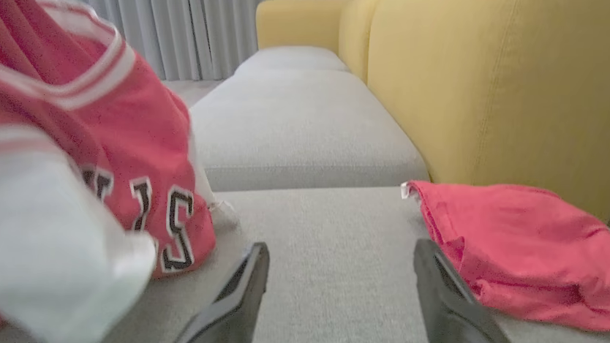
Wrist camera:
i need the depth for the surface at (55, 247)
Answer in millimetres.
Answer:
189
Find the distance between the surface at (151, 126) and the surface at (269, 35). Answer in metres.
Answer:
2.85
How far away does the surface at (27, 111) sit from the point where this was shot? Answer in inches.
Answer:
8
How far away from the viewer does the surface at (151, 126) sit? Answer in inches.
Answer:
11
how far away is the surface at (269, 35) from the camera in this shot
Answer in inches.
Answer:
116
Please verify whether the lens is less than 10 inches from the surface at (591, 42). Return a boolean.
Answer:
False
